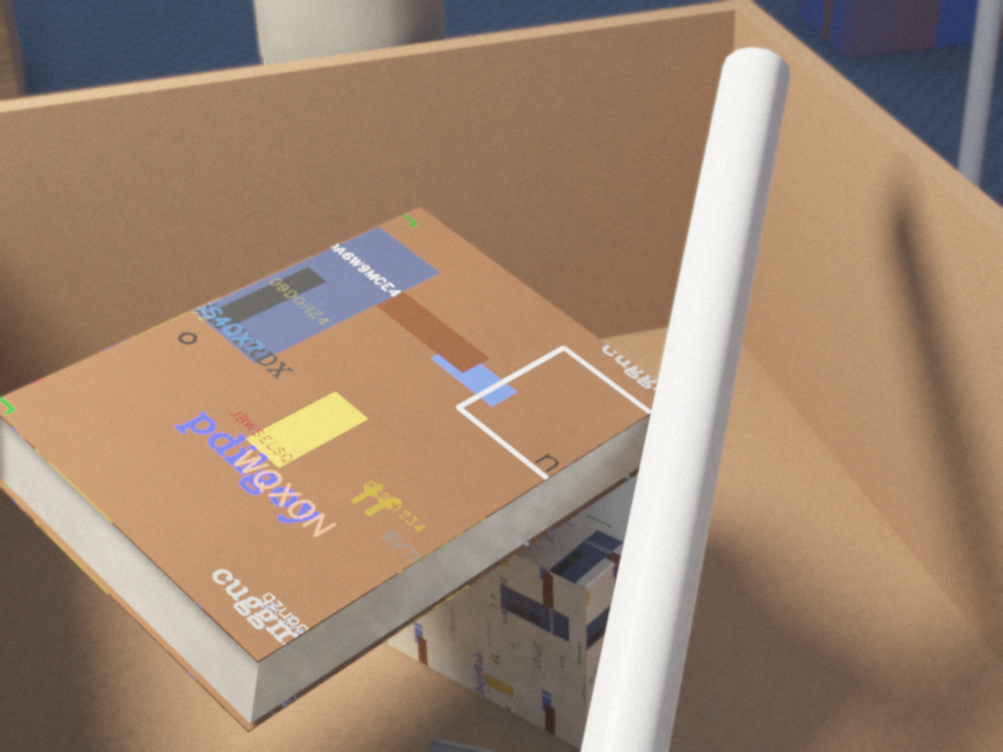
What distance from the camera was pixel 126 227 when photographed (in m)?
0.780

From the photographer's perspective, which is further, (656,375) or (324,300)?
(656,375)

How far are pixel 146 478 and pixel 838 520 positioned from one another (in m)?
0.349

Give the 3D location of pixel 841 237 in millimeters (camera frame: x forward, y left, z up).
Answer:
(747, -146, 59)

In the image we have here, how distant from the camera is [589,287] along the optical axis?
869 mm

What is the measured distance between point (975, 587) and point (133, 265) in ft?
1.286

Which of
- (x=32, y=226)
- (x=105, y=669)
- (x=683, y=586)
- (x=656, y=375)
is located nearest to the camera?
(x=683, y=586)

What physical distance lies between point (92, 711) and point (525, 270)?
0.308 meters

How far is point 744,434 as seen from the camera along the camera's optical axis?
2.668 feet

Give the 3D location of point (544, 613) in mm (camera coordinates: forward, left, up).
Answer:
(621, -15, -85)

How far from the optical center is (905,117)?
258.9 centimetres

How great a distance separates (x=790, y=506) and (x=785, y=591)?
0.059 metres

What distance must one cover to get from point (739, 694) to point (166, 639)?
24.9 cm

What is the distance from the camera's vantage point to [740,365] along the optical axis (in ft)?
2.832

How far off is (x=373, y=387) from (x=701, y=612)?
0.691ft

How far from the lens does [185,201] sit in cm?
78.2

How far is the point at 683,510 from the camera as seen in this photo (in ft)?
1.769

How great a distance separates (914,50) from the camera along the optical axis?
280.2 centimetres

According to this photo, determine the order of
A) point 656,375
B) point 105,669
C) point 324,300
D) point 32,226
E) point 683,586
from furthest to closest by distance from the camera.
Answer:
point 656,375, point 32,226, point 105,669, point 324,300, point 683,586

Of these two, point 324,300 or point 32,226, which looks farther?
point 32,226

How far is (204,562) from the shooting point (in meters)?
0.494

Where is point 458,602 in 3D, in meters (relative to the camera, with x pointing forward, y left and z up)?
(0.651, 0.016, -0.084)

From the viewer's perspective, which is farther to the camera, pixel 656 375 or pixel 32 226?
pixel 656 375
